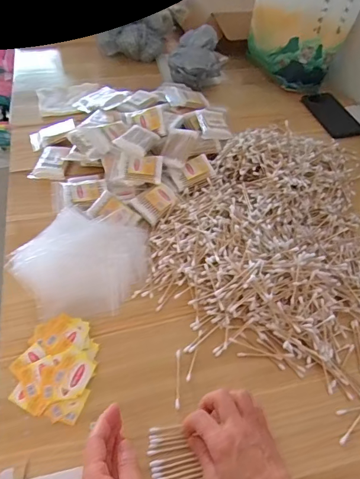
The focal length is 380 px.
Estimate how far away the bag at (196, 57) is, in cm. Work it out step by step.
Opposite edges: (201, 25), (201, 90)
True size ≈ 14.5 cm
Size in the image = 90 − 25 = 65 px
Depth = focal length × true size ÷ size in the image = 380 × 14.5 ÷ 65 = 84.8 cm
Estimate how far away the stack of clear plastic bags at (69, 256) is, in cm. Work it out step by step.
Opposite edges: (7, 262), (148, 262)
True size ≈ 20.1 cm
Size in the image = 148 − 7 = 141 px
Depth = focal length × true size ÷ size in the image = 380 × 20.1 ÷ 141 = 54.2 cm
